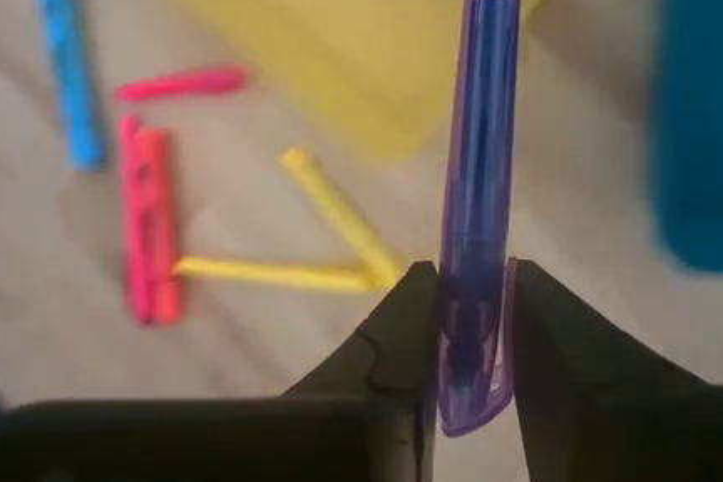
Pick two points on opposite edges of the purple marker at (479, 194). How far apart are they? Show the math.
Actual size: about 1.2 cm
Opposite edges: (446, 194), (509, 195)
Size in pixels = sqrt((509 - 446)^2 + (195 - 194)^2) = 63 px
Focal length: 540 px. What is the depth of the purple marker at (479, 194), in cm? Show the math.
Depth = focal length * actual size / size in pixels = 540 * 1.2 / 63 = 10.3 cm
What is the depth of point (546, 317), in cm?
7.9
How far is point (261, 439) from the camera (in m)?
0.035
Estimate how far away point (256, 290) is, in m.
0.339
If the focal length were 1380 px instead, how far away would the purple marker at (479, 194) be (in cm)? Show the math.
Depth = focal length * actual size / size in pixels = 1380 * 1.2 / 63 = 26.3 cm
